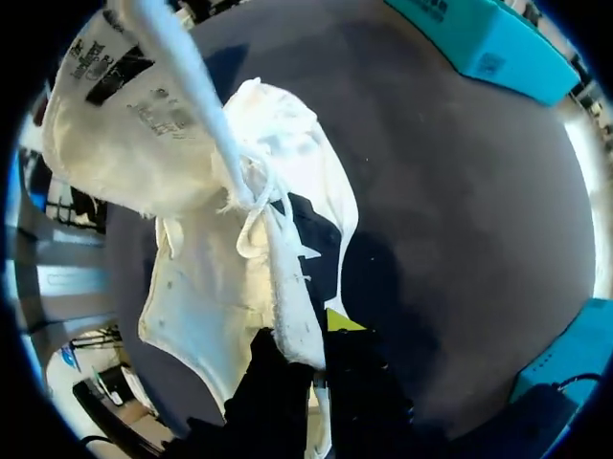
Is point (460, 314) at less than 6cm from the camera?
No
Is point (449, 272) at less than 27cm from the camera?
Yes
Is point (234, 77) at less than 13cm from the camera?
No
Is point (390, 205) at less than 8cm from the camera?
No
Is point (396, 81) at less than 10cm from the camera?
No
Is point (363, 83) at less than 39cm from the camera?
Yes
